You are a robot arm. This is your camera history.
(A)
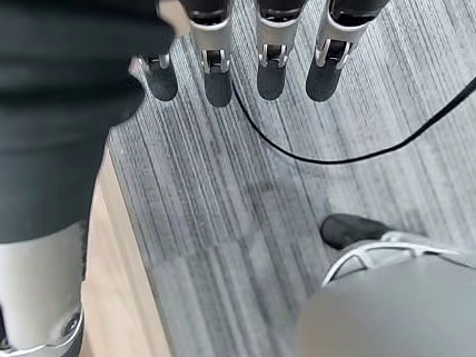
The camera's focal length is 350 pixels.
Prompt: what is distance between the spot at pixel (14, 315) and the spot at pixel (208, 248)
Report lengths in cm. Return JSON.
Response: {"estimate_cm": 60.6}

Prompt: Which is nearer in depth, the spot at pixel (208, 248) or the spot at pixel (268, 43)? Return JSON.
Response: {"estimate": "spot at pixel (268, 43)"}

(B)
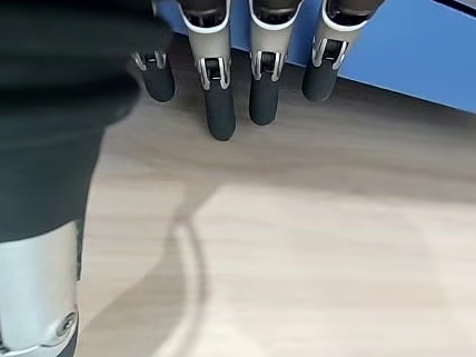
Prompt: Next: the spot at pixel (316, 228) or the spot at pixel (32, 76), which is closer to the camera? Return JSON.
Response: {"estimate": "spot at pixel (32, 76)"}

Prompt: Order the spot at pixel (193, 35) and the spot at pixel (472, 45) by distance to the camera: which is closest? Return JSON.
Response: {"estimate": "spot at pixel (193, 35)"}

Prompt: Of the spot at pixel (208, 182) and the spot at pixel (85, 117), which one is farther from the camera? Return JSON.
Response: {"estimate": "spot at pixel (208, 182)"}

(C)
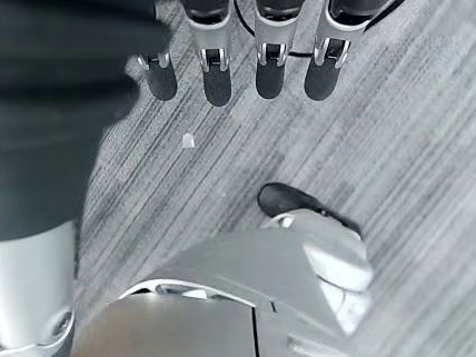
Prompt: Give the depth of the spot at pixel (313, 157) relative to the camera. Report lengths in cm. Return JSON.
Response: {"estimate_cm": 61.8}

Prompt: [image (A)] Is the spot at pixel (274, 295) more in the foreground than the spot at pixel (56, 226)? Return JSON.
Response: {"estimate": false}

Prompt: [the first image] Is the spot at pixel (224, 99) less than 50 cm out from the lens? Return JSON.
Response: {"estimate": true}

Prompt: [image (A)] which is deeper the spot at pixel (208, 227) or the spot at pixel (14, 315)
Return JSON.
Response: {"estimate": "spot at pixel (208, 227)"}

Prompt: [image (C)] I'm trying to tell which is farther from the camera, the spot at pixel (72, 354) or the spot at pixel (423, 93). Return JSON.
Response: {"estimate": "spot at pixel (423, 93)"}

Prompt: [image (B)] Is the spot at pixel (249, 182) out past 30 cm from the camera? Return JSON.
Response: {"estimate": false}

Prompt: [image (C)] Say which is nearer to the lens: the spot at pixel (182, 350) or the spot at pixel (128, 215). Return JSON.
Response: {"estimate": "spot at pixel (182, 350)"}

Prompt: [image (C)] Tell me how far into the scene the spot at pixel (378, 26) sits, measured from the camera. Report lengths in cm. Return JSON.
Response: {"estimate_cm": 60.4}

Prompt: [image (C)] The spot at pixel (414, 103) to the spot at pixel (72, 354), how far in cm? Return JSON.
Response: {"estimate_cm": 61.5}

